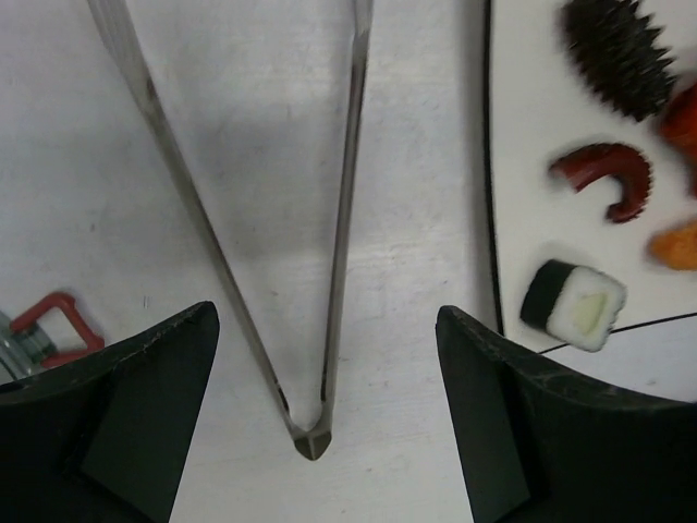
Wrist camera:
[request] How much left-right adjustment before the fingers are lined up with the sushi cube near (x=574, y=302)? Roughly is fine.
[reply] Right 13cm.
[request] What's the approach distance from the fingertips to the sushi cube near (x=574, y=302)? Roughly is fine.
[reply] ~4cm.
